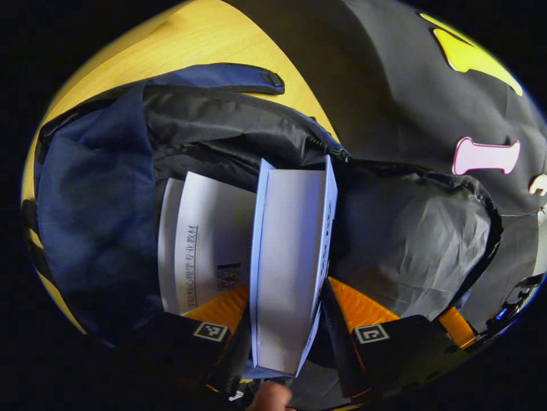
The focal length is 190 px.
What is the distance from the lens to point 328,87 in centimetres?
31.4

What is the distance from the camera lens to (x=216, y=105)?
0.104 m

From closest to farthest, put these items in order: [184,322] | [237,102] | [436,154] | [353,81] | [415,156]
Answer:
[184,322]
[237,102]
[353,81]
[436,154]
[415,156]

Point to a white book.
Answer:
[204, 239]

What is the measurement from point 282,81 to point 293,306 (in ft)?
1.095

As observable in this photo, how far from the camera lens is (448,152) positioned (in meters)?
0.298

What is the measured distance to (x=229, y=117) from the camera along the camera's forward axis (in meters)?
0.111

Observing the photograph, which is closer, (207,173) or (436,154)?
(207,173)

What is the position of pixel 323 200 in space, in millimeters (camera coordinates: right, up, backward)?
(23, 3, -83)

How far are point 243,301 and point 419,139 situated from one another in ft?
1.753

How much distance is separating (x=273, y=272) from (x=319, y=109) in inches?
17.41

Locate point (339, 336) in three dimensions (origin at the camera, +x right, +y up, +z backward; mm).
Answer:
(26, -67, -56)

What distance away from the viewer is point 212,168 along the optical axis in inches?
5.65

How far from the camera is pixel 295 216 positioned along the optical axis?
87 mm

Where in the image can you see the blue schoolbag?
(90, 211)

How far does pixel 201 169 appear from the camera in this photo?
0.449 feet

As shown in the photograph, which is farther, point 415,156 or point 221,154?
point 415,156

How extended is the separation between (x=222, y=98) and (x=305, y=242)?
0.121 meters

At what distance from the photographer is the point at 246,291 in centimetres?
10.7
